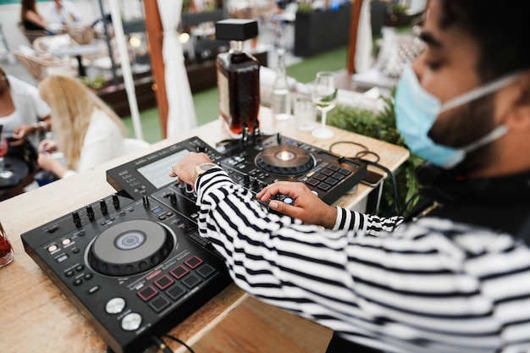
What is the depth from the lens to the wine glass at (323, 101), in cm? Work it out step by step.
Opposite edges: (325, 71), (324, 139)
Real span across the view ≈ 26.5 cm
Apparent span = sqrt((325 - 324)^2 + (139 - 71)^2) = 68 px
Focal length ≈ 360 px
Depth = focal length * real span / apparent span = 360 * 26.5 / 68 = 140.3 cm
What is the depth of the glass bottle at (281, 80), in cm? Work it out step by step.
Opposite edges: (281, 48), (280, 120)
Real span across the view ≈ 31.8 cm
Apparent span = sqrt((281 - 280)^2 + (120 - 48)^2) = 72 px
Depth = focal length * real span / apparent span = 360 * 31.8 / 72 = 159.0 cm
